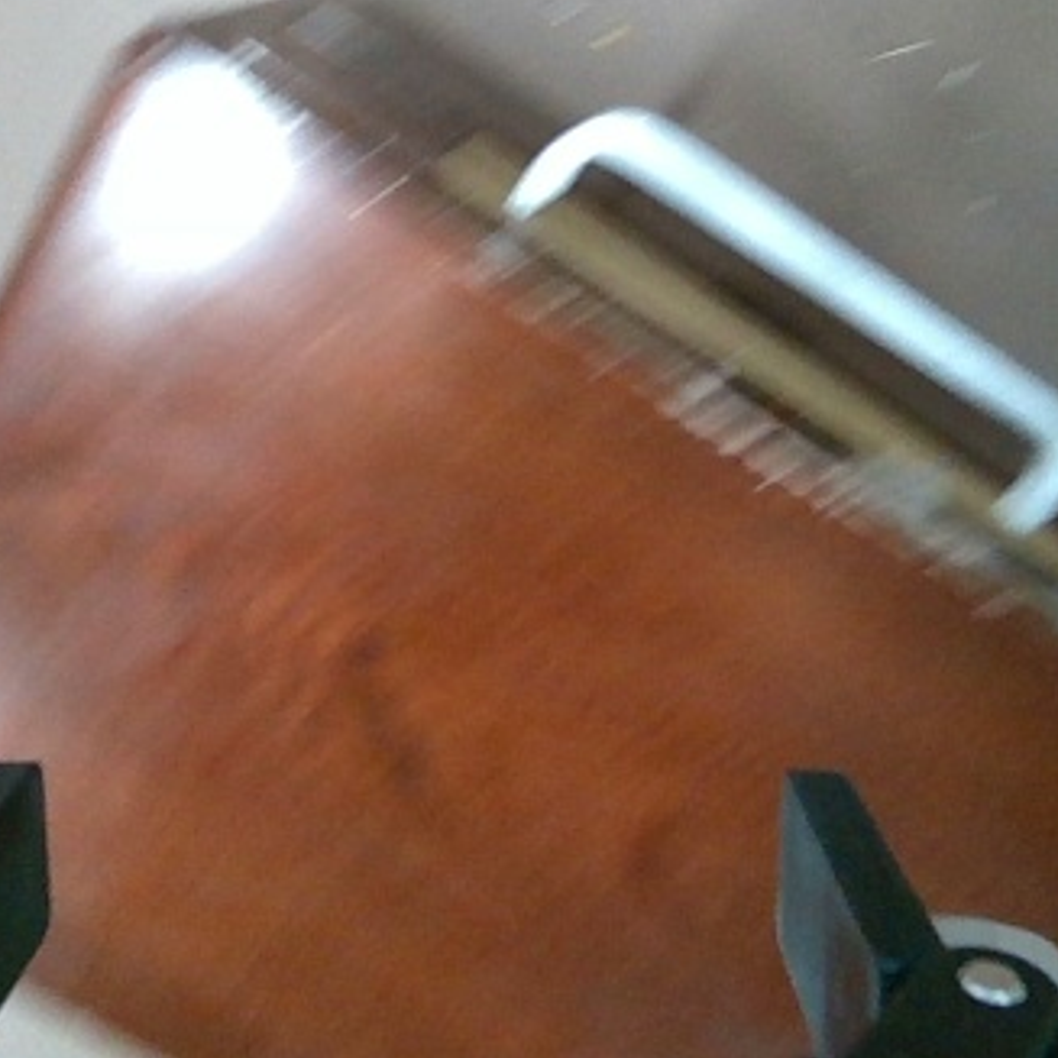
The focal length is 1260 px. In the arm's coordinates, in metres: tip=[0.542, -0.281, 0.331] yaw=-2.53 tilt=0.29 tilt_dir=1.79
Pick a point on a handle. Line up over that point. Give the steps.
Handle: pixel (635, 143)
Where the gripper would land: (499, 427)
Gap right in the picture: about 0.029 m
Gap up in the picture: about 0.054 m
Picture right, in the arm's axes = (cos(yaw), sin(yaw)) = (cos(-2.53), sin(-2.53)) = (-0.819, -0.574)
Picture up, in the arm's axes = (-sin(yaw), cos(yaw)) = (0.574, -0.819)
Move = gap right * picture right + gap up * picture up = 0.029 * (-0.819, -0.574) + 0.054 * (0.574, -0.819) = (0.007, -0.061) m
Goal = tip + move = (0.542, -0.281) + (0.007, -0.061) = (0.549, -0.342) m
Distance to move = sqrt(0.007^2 + (-0.061)^2) = 0.061 m
Lined up before moving (within 0.02 m)? 0.061 >= 0.02, so no
